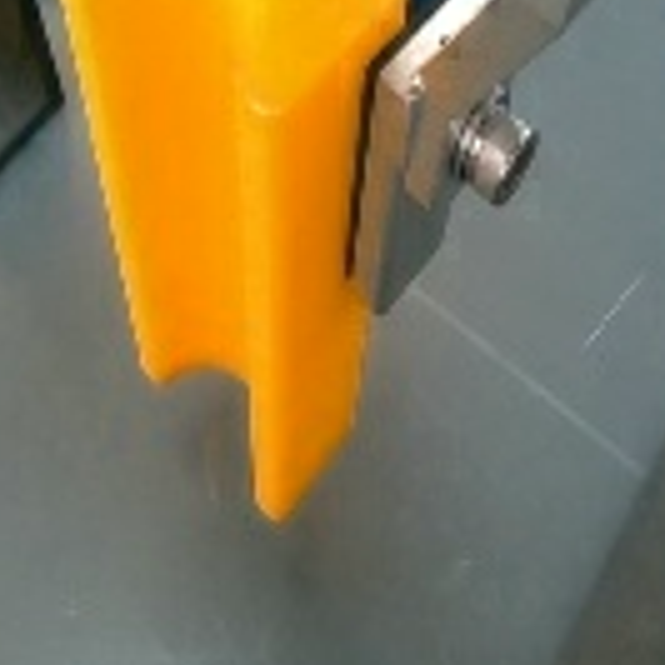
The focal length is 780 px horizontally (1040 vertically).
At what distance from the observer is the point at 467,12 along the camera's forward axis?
107 mm

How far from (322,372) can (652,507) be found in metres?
0.099

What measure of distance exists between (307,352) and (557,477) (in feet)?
0.338

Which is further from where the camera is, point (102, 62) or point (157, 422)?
point (157, 422)

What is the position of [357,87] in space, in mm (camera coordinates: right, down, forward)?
(3, -27, 114)

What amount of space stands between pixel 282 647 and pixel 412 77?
0.422ft

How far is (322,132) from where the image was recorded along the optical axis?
113mm

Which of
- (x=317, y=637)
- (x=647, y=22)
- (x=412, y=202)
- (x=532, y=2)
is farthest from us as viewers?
(x=647, y=22)

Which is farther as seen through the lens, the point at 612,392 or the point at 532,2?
the point at 612,392

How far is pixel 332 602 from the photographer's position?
0.205m

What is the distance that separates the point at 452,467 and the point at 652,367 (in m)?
0.063

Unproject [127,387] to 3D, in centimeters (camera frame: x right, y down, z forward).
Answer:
(-6.1, 1.2, 22.8)

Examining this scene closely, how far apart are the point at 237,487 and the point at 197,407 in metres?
0.022

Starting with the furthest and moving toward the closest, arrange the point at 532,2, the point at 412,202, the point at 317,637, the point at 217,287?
the point at 317,637
the point at 217,287
the point at 412,202
the point at 532,2

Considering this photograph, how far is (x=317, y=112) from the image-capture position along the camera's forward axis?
0.360 feet

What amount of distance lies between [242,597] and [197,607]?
0.012m

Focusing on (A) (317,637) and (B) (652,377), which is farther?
(B) (652,377)

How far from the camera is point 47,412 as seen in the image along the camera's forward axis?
224 mm

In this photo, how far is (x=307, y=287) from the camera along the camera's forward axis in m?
0.133

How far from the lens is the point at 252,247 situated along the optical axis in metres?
0.124

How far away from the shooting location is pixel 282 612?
8.03 inches

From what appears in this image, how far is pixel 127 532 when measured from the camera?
0.691 feet

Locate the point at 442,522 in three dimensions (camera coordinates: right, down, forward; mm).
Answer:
(29, 38, 214)
